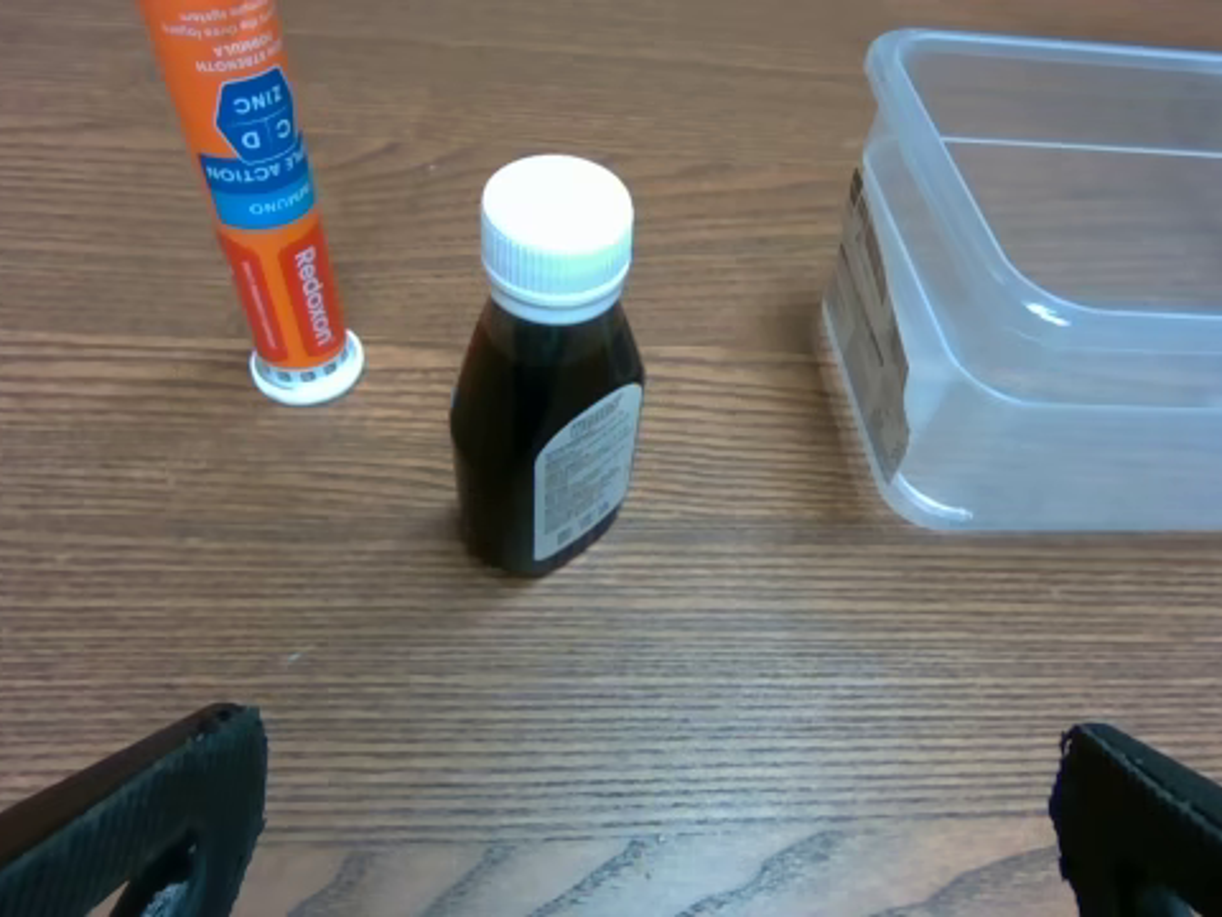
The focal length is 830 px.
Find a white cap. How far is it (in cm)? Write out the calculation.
Pixel: (556, 207)
Opposite edges: (557, 156), (557, 314)
Apparent size = 314 − 156 = 158 px
Real size ≈ 3.2 cm
Depth = focal length × real size ÷ apparent size = 830 × 3.2 ÷ 158 = 16.8 cm
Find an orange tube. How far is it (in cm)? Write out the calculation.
Pixel: (260, 141)
Opposite edges: (212, 195), (309, 165)
Apparent size = √((309 − 212)² + (195 − 165)²) = 102 px
Real size ≈ 2.4 cm
Depth = focal length × real size ÷ apparent size = 830 × 2.4 ÷ 102 = 19.5 cm
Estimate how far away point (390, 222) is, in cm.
31.8
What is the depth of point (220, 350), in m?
0.268
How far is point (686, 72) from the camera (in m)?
0.420
